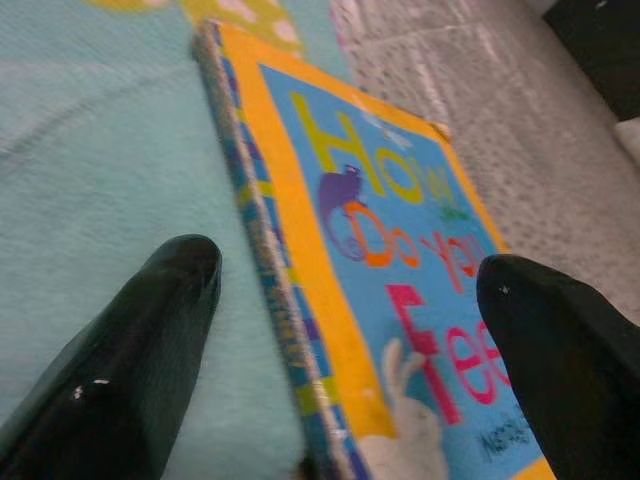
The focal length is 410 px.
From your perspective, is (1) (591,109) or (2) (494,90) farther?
(1) (591,109)

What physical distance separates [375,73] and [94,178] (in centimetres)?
18.6

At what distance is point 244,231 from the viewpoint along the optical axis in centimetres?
11.2

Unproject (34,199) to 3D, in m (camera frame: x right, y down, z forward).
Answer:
(-0.060, -0.009, 0.084)

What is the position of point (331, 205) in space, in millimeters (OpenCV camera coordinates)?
(2, -11, 130)

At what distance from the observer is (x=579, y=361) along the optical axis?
6.6 cm

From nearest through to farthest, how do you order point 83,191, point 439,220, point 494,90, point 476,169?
point 83,191
point 439,220
point 476,169
point 494,90

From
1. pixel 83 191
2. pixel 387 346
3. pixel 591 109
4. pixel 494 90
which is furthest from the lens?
pixel 591 109

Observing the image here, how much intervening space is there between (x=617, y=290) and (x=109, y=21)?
353 millimetres

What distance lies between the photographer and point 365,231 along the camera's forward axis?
135 mm

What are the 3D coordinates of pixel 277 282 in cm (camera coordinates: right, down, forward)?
(-1.2, 1.0, 10.2)

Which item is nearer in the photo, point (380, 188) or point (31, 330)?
point (31, 330)

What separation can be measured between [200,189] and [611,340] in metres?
0.10

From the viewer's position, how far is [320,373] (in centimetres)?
9.3

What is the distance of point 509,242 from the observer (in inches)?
9.28

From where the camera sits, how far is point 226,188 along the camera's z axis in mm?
115

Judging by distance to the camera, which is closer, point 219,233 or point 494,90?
point 219,233

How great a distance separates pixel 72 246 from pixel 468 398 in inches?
4.45

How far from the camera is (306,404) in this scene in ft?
0.30

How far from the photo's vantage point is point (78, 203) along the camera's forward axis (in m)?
0.09

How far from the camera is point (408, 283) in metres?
0.14

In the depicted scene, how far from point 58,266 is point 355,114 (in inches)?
5.26

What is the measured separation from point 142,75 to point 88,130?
0.03 metres
